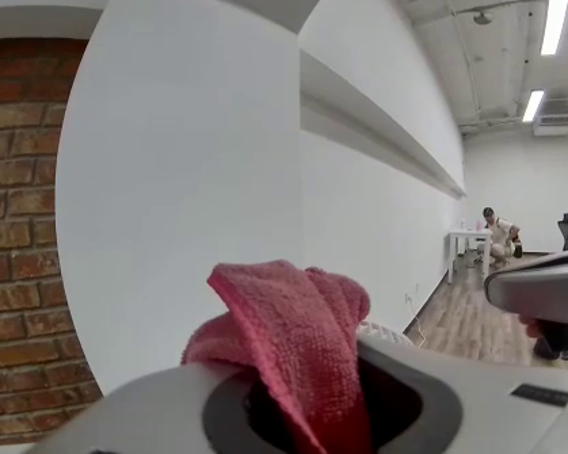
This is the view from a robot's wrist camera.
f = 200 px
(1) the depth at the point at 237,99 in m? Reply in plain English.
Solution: Looks like 0.331 metres.
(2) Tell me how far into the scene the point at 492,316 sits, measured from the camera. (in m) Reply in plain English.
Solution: 1.223 metres.
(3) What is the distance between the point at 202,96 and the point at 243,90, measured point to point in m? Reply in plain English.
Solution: It's about 0.079 metres.
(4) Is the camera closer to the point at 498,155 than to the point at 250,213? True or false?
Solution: False.
